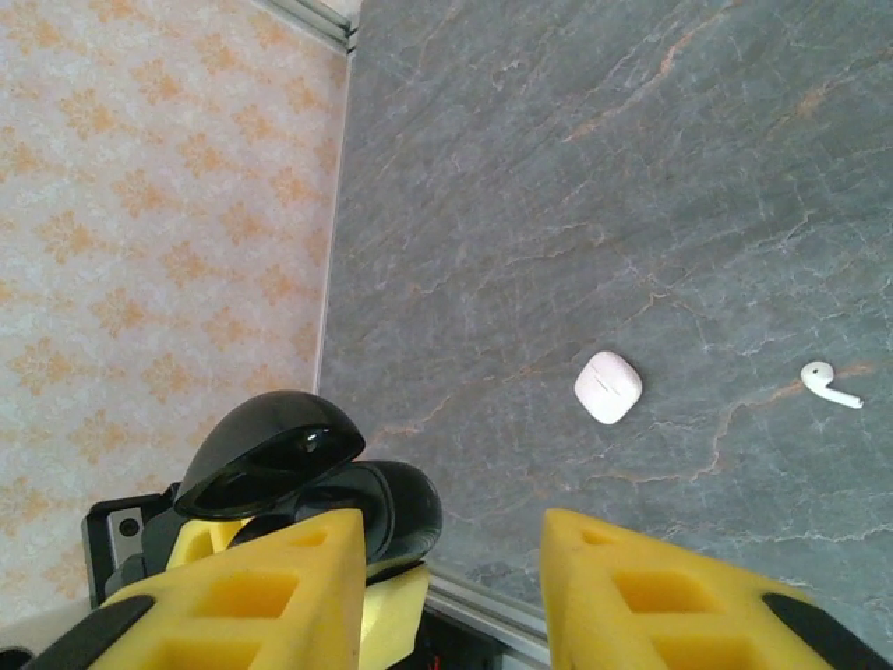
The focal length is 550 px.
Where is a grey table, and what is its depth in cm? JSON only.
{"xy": [560, 166], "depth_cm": 47.0}
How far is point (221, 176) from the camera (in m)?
0.713
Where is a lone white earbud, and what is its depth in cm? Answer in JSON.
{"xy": [818, 378], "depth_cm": 30.7}
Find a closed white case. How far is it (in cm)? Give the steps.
Position in the image: (610, 388)
Endpoints: (585, 364), (630, 409)
Size in the image = sqrt((630 - 585)**2 + (409 - 364)**2) = 64 px
Actual size ~ 4.4 cm
Depth = focal length * actual size / size in the image = 550 * 4.4 / 64 = 37.8 cm
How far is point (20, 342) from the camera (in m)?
0.559
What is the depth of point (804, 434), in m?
0.314
